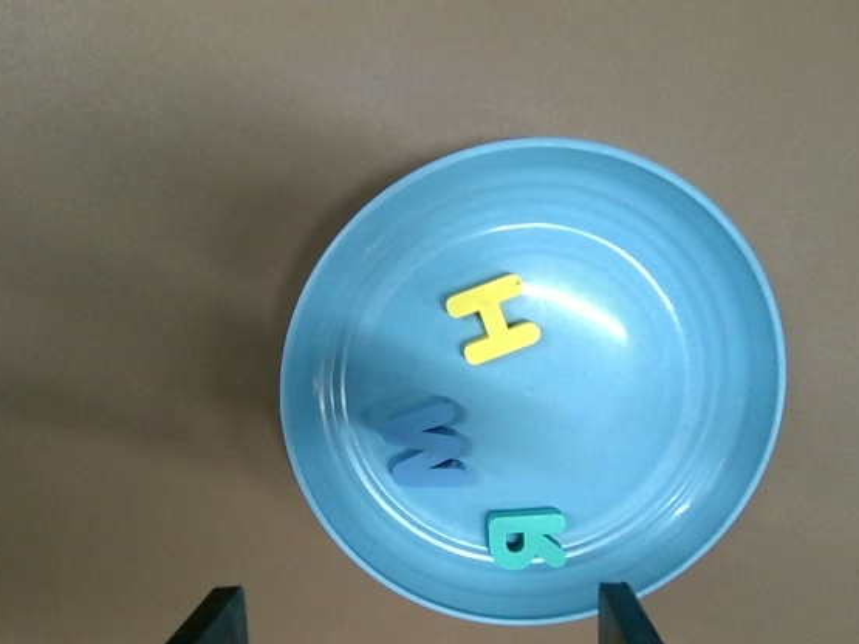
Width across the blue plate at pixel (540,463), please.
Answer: Approx. 19.4 centimeters.
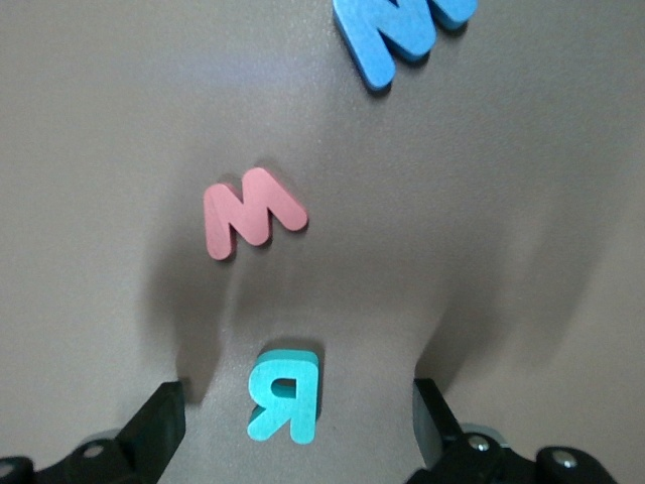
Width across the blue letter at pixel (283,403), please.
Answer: Approx. 2.4 centimeters.
